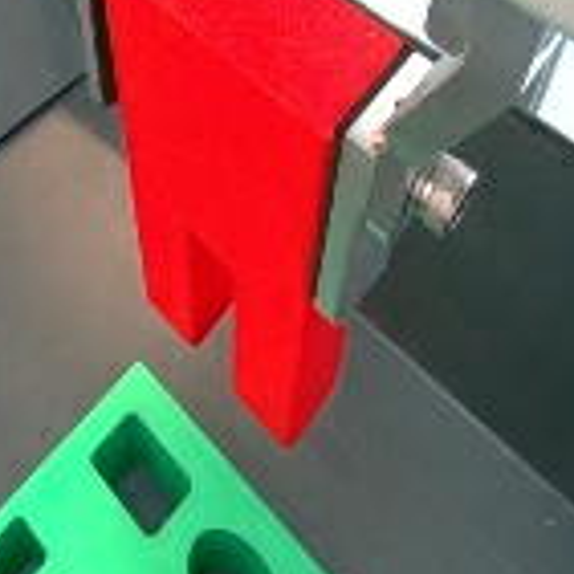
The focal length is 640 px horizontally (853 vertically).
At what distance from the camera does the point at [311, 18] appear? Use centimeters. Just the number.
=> 12.4
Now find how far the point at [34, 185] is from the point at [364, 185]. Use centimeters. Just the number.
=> 45.1
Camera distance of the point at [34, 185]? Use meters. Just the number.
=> 0.504
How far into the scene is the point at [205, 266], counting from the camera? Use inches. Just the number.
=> 7.4
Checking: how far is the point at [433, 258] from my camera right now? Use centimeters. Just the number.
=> 42.1
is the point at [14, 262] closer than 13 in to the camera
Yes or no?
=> no
